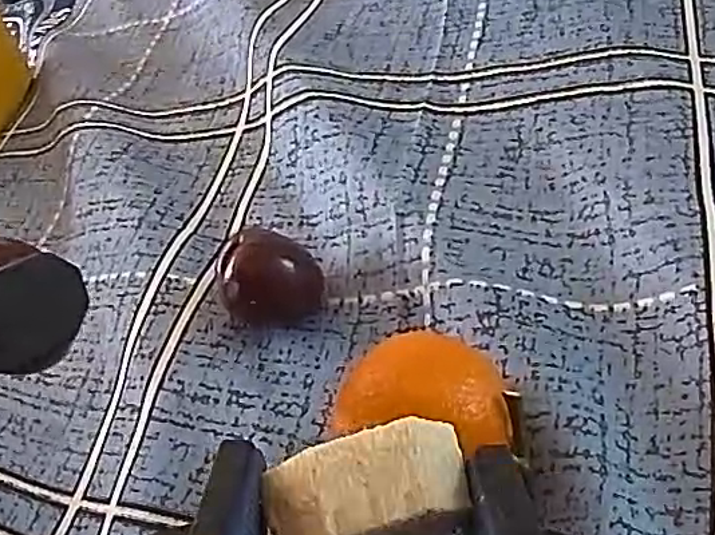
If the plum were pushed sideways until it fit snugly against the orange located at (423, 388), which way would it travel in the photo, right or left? Right
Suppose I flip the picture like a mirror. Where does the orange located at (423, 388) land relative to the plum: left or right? Left
